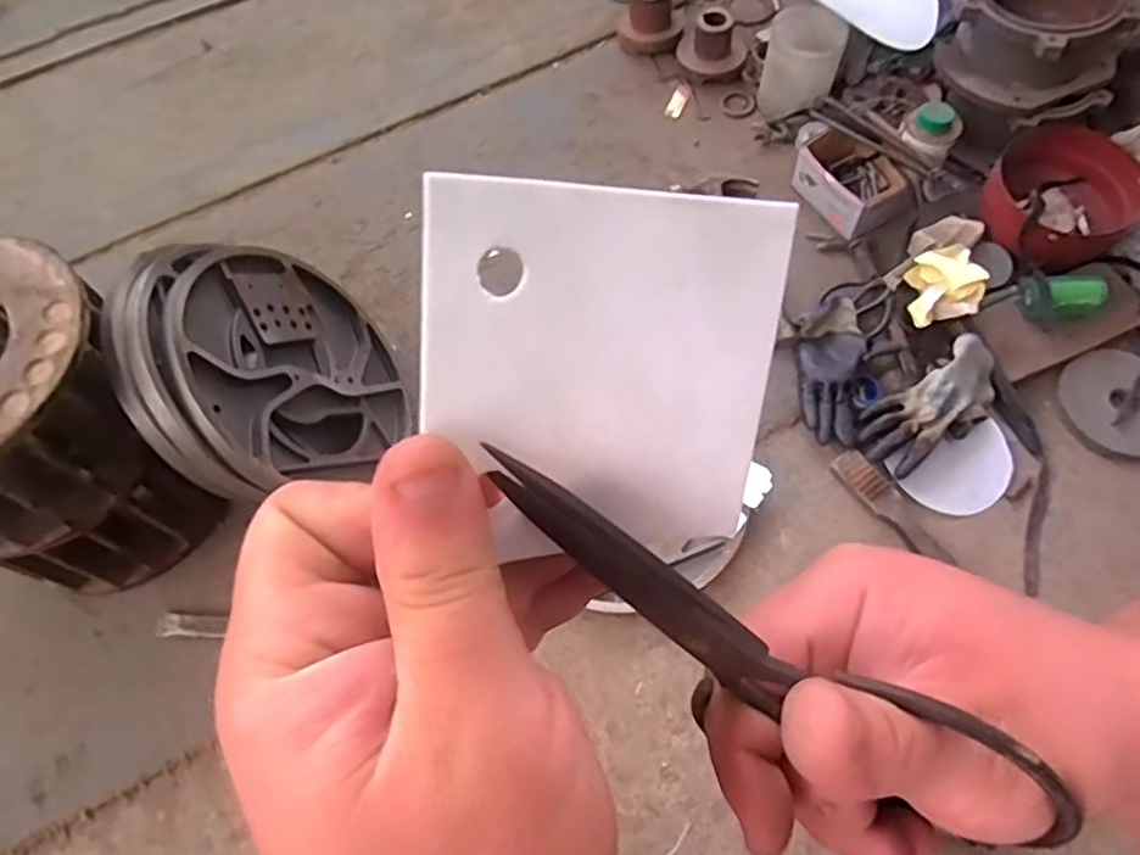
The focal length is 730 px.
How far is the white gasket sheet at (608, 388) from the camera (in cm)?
17.4
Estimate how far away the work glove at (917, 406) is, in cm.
96.5
